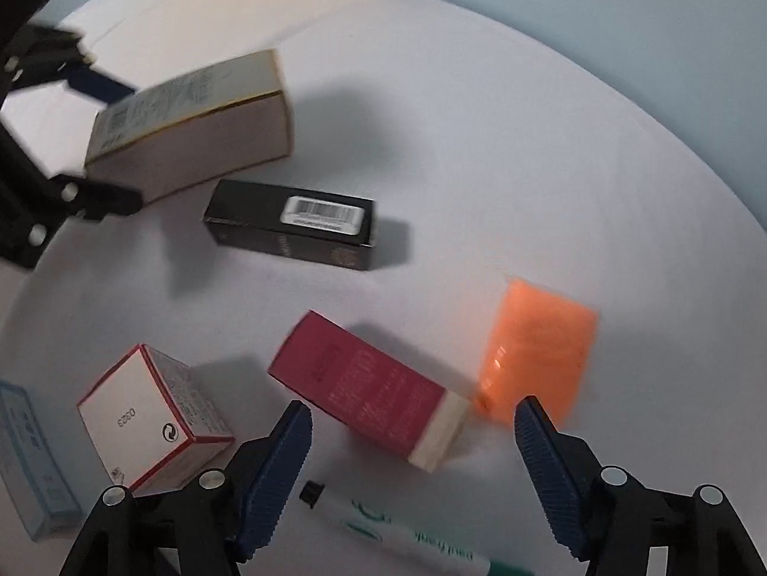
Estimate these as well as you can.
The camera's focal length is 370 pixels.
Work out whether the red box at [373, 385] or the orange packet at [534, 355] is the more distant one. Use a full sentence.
Measured from the camera, the farther of the red box at [373, 385] and the orange packet at [534, 355] is the orange packet.
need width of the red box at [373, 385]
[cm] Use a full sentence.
The breadth of the red box at [373, 385] is about 2.8 cm.
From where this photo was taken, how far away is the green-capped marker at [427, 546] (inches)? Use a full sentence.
From the lens, the green-capped marker at [427, 546] is about 4.8 in away.
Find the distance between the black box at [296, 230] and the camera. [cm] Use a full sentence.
Looking through the camera, the black box at [296, 230] is about 13.8 cm away.
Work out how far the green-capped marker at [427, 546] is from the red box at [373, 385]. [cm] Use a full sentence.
The 3D distance between the green-capped marker at [427, 546] and the red box at [373, 385] comes to 7.0 cm.
